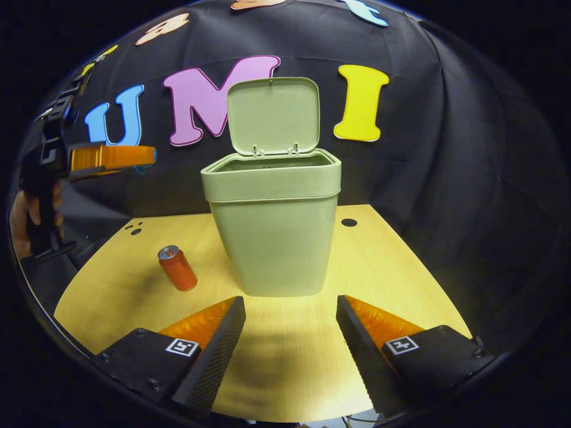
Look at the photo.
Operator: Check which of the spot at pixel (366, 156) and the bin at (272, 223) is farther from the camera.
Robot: spot at pixel (366, 156)
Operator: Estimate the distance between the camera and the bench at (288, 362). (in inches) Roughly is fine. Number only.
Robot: 9
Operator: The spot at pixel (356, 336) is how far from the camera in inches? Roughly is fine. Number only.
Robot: 3
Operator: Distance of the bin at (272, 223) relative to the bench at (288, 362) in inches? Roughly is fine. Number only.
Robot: 10
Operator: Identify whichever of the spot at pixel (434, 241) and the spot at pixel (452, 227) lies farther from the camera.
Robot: spot at pixel (434, 241)
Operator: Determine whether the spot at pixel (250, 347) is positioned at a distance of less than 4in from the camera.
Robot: no
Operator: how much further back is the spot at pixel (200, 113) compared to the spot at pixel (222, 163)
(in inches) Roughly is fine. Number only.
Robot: 5
